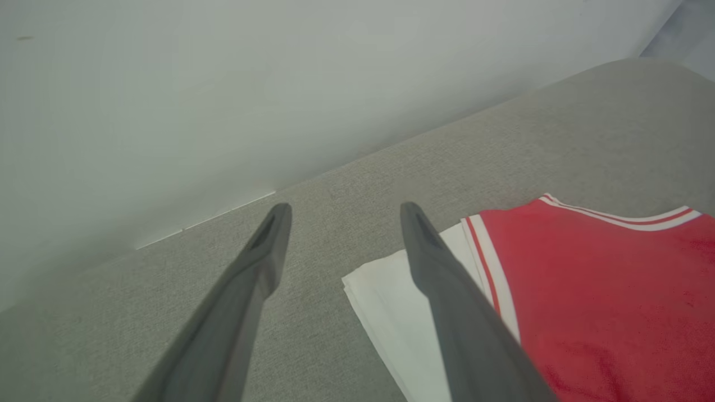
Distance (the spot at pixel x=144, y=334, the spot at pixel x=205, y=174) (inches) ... 11
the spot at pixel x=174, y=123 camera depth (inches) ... 14
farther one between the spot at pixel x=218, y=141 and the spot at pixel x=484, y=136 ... spot at pixel x=218, y=141
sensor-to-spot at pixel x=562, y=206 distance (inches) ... 10
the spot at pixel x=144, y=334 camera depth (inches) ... 9
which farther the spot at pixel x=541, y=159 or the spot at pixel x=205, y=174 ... spot at pixel x=205, y=174
